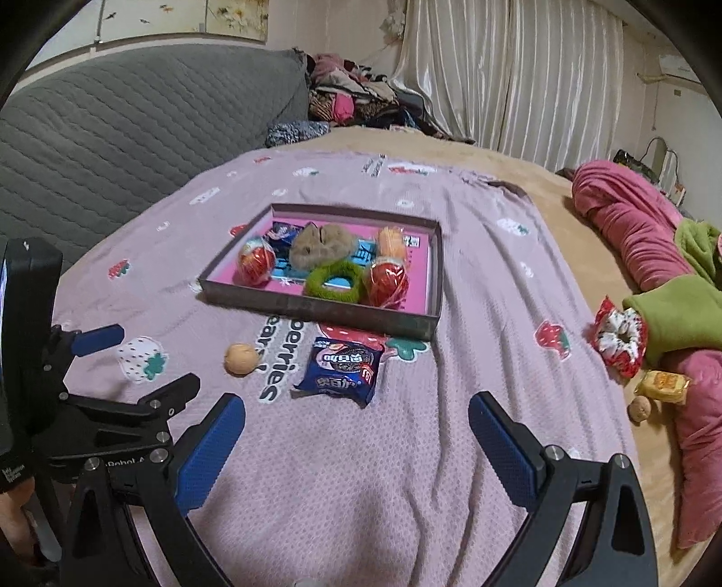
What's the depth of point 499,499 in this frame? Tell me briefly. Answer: From the viewpoint of this photo, point 499,499 is 161 millimeters away.
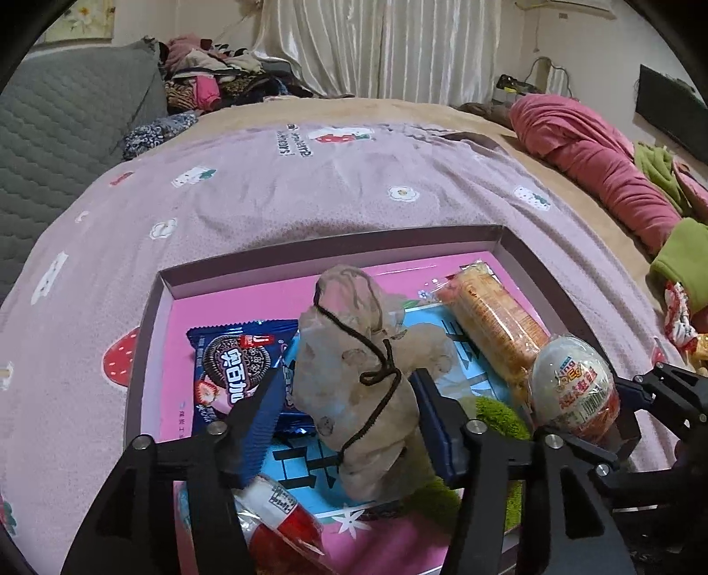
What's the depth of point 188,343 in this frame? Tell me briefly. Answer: From the viewpoint of this photo, point 188,343 is 164 millimeters away.
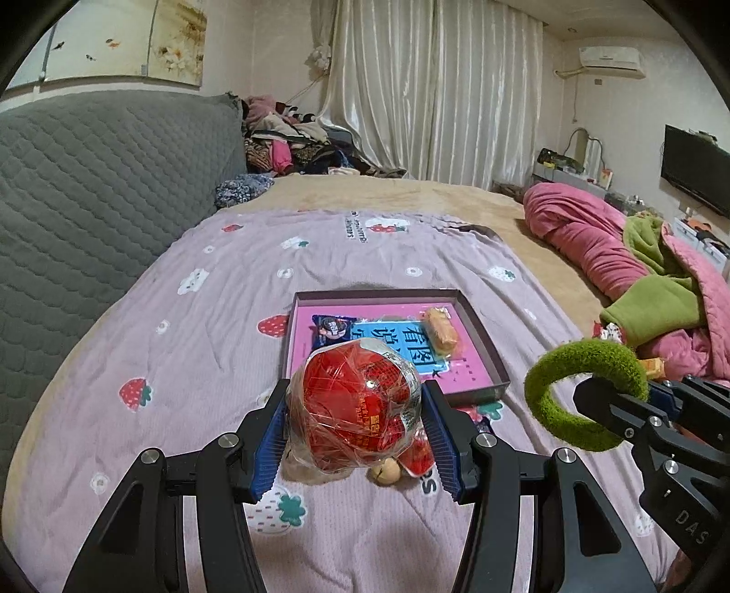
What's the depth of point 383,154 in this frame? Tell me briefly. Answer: From the viewpoint of this photo, point 383,154 is 2303 millimeters away.
